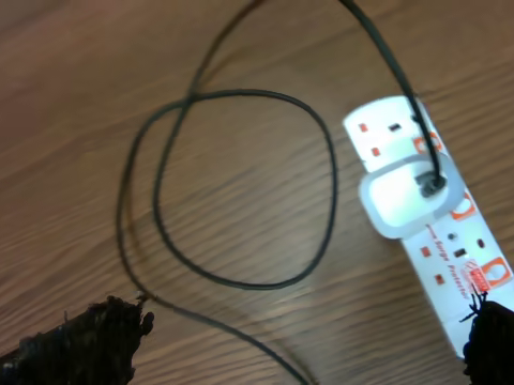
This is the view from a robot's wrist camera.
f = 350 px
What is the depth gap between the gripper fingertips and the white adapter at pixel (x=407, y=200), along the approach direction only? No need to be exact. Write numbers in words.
Fourteen centimetres.
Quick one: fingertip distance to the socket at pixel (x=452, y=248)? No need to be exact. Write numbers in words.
Twenty centimetres.
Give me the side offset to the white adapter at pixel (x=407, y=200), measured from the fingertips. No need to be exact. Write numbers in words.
Right: seven centimetres.
